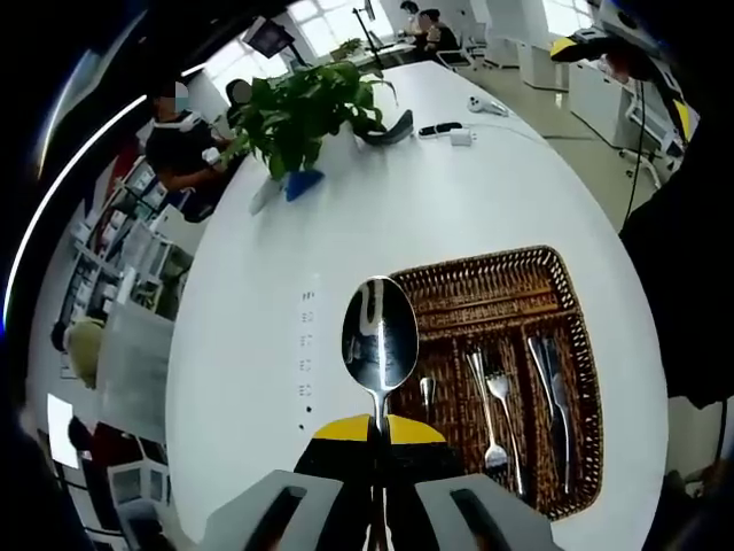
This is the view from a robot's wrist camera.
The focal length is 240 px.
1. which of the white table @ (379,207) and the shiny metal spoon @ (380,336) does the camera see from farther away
the white table
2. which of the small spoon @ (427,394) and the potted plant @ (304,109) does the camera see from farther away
the potted plant
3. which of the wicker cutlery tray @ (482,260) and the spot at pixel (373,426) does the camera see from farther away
the wicker cutlery tray @ (482,260)
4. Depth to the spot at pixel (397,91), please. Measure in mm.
751 mm
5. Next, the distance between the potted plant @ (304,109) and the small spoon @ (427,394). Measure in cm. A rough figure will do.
53 cm
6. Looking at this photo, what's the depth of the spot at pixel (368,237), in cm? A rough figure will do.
44 cm
